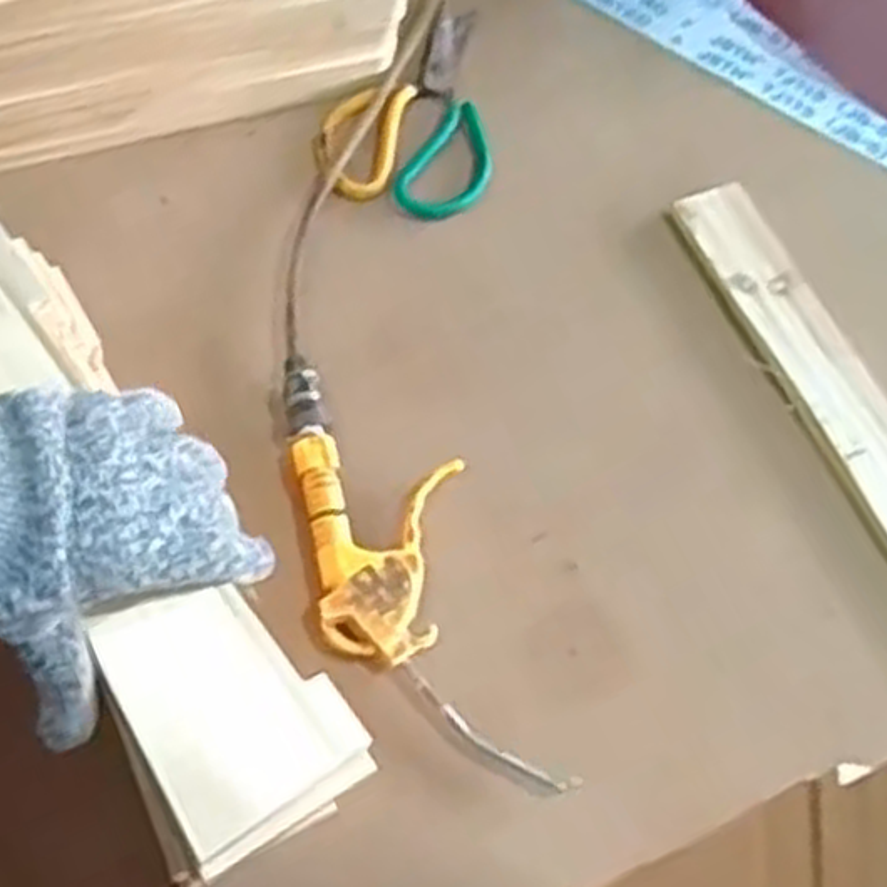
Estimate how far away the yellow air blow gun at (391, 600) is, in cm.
68.8
